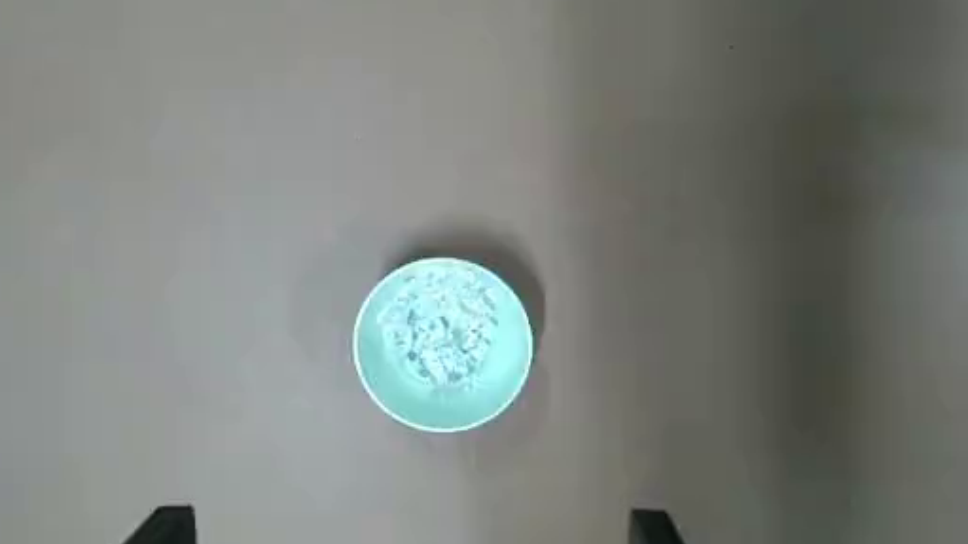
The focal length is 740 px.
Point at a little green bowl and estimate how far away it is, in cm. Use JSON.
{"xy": [421, 404], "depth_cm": 59.1}
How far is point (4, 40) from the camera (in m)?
0.579
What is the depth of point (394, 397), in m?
0.587
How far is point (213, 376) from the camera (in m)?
0.615
